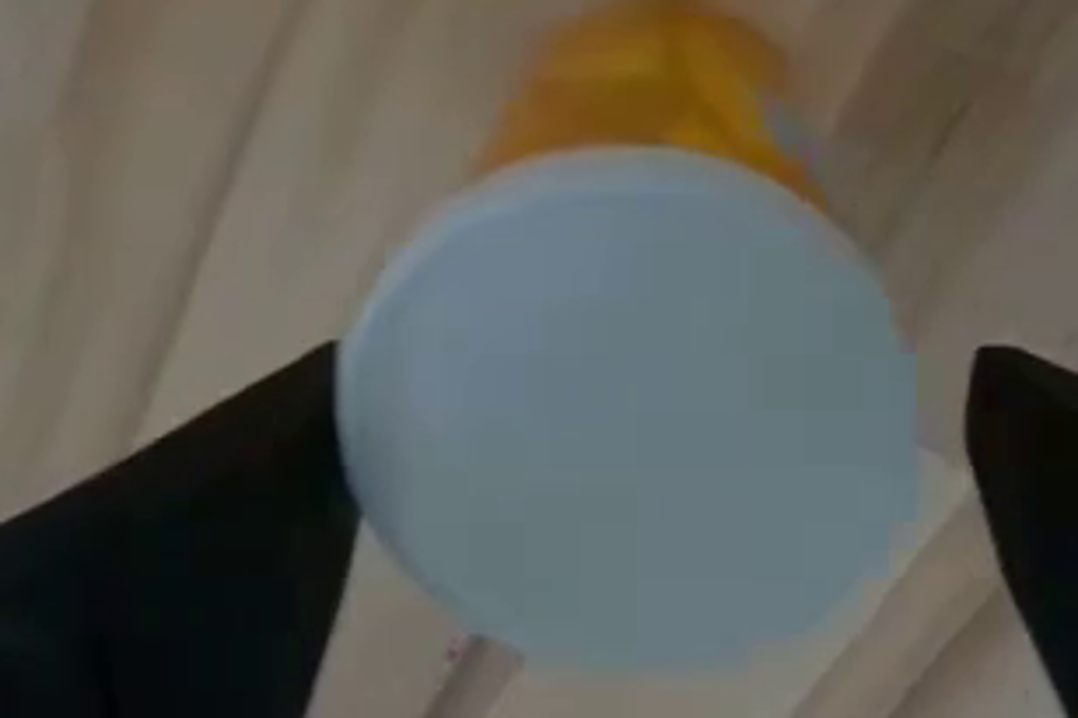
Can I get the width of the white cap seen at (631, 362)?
About 4.2 cm.
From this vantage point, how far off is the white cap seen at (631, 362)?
Close to 8.2 cm.
